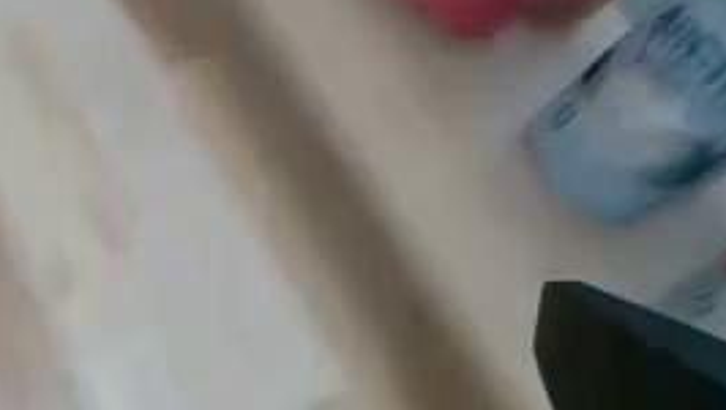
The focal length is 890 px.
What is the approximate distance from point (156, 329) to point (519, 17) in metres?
0.218

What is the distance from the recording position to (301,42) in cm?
34.2

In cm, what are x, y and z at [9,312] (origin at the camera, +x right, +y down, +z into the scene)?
(-11.6, 3.6, 27.8)

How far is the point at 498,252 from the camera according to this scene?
336mm

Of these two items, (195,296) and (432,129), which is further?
(432,129)

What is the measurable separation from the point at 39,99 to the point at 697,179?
0.790 feet

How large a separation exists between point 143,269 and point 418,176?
4.18 inches

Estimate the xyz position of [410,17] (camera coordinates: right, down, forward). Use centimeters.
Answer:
(1.8, -7.8, 37.9)

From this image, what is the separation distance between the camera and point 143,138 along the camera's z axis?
1.114 feet

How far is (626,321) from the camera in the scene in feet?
0.324

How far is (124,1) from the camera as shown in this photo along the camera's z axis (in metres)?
0.370

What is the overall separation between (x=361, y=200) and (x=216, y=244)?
61mm

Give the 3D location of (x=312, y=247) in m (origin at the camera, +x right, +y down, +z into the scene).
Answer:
(-0.021, 0.017, 0.356)

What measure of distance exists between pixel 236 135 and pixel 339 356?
0.324 ft

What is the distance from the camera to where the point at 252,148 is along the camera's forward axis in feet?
1.199

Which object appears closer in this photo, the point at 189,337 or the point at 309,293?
the point at 189,337

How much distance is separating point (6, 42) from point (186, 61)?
77mm

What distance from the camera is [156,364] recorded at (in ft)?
0.977

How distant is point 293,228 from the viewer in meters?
0.356

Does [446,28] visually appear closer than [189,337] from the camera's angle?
No

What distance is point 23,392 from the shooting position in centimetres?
26.9
